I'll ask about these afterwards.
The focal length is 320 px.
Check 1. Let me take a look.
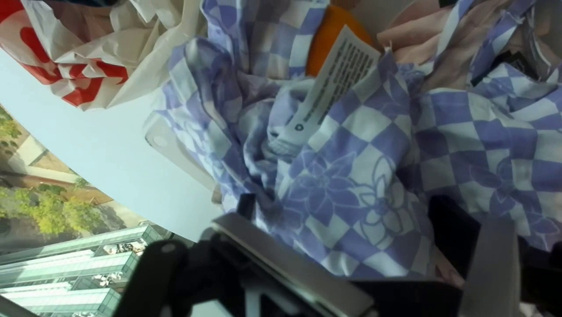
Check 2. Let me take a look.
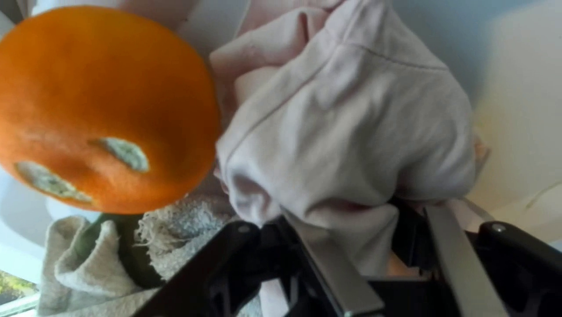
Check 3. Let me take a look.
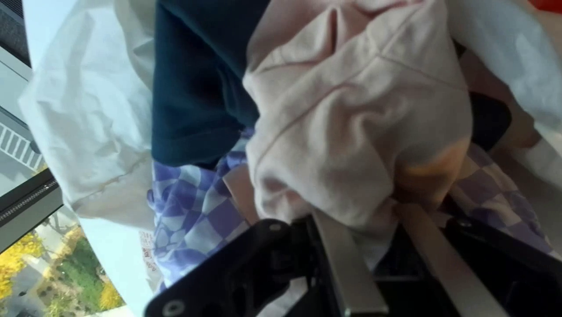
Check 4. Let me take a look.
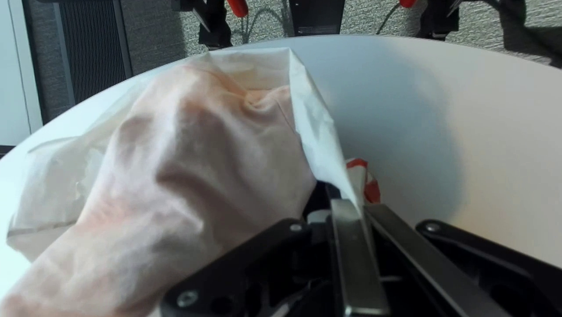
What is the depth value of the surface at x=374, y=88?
27 cm.

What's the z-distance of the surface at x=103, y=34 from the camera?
110 cm.

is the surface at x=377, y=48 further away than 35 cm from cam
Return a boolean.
False

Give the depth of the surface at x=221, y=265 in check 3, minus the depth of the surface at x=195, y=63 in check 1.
-5 cm.

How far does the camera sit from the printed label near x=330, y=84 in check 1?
13 cm.

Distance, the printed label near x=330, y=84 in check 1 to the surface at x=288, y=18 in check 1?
5 cm.

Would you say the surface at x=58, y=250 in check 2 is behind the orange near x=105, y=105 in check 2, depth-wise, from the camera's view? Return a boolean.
True

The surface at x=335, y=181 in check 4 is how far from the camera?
15 cm.

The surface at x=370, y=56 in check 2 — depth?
10 cm.

